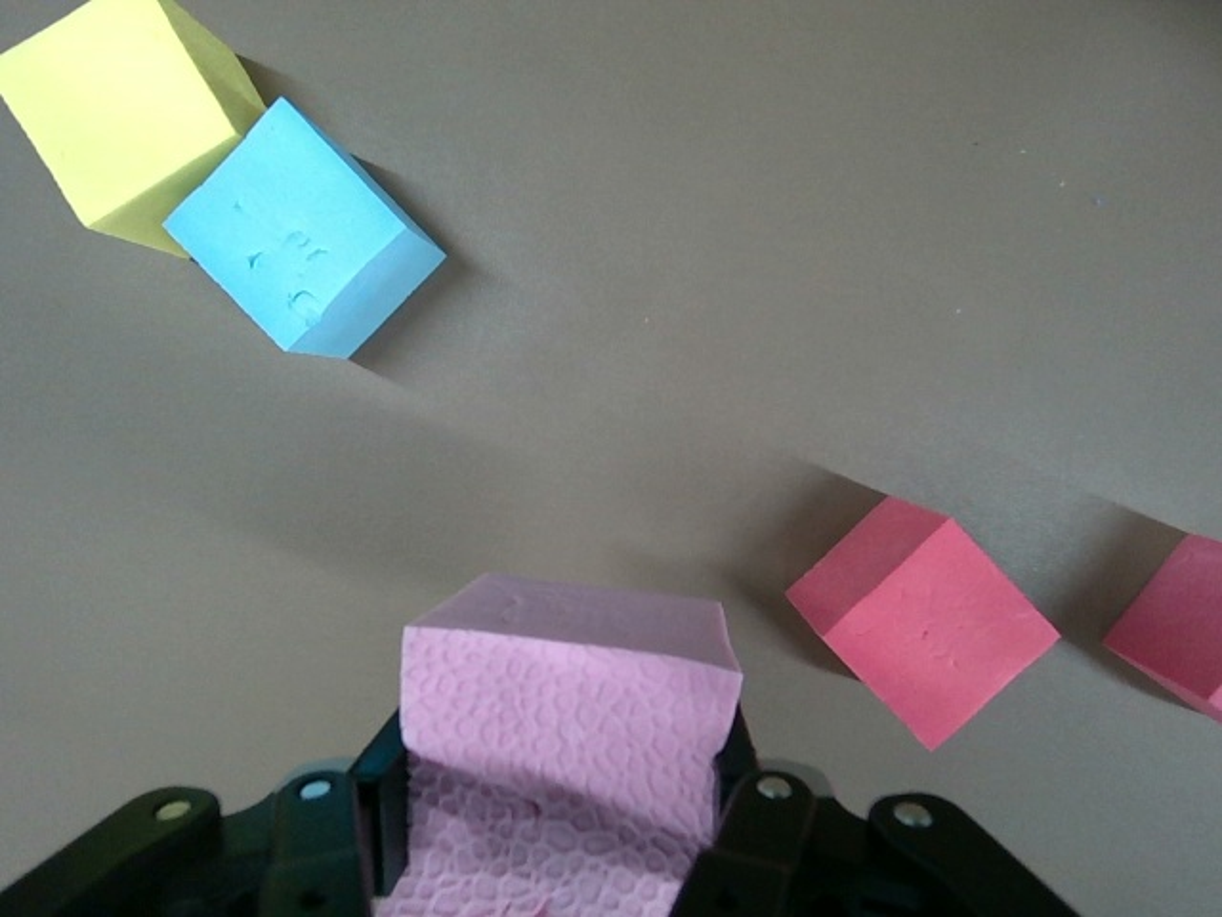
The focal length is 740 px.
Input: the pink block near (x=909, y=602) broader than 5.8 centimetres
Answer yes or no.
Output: Yes.
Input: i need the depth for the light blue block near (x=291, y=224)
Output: 24.9 centimetres.
